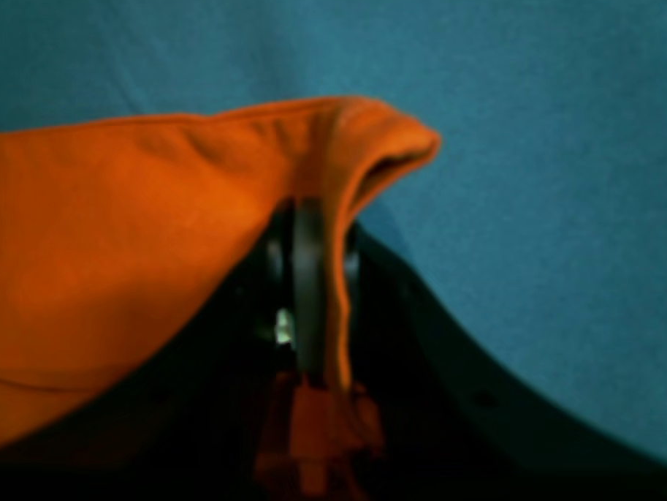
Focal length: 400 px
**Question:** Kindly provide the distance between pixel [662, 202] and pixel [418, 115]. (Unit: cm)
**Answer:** 6.3 cm

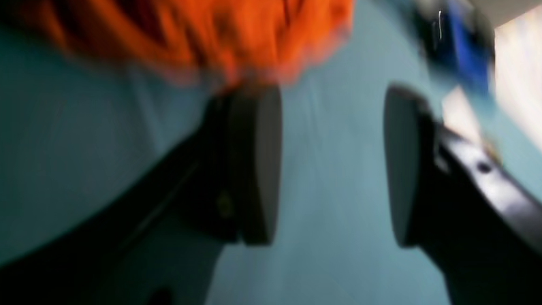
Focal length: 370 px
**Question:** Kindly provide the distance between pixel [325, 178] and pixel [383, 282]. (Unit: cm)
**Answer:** 10.9 cm

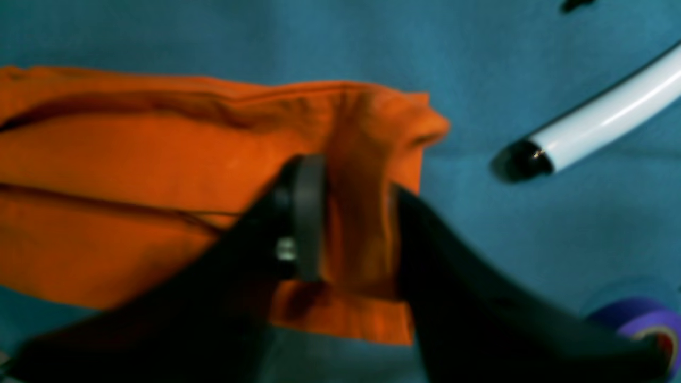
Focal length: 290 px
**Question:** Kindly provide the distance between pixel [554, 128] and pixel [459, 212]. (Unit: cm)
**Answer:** 5.1 cm

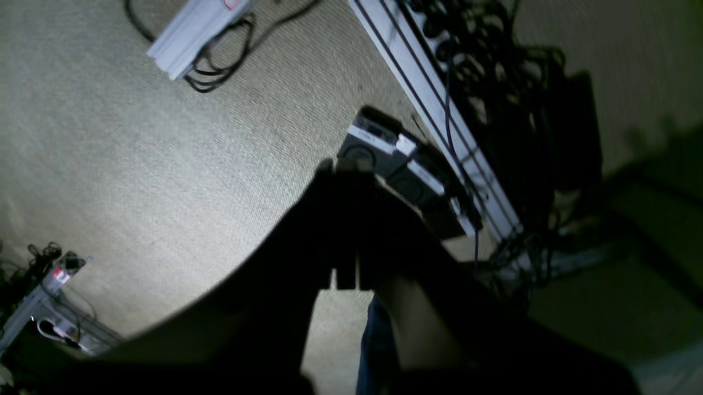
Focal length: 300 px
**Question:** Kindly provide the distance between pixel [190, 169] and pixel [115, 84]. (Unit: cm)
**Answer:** 20.4 cm

